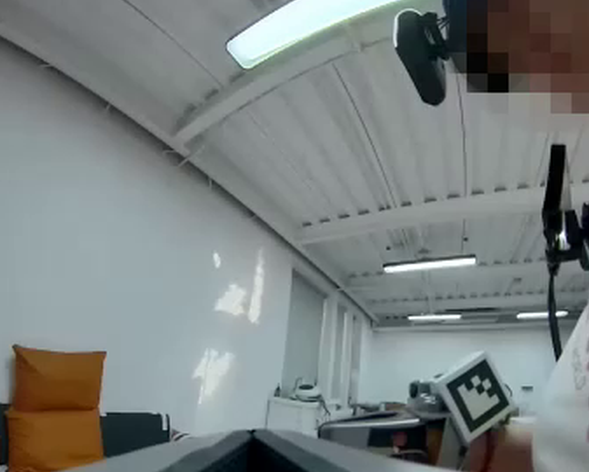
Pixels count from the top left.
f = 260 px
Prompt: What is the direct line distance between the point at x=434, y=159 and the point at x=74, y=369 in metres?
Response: 2.885m

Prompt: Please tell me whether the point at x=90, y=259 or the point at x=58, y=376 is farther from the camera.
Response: the point at x=90, y=259

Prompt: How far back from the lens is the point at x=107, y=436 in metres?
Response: 0.979m

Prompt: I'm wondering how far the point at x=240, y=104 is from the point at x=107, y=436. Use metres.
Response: 2.212m

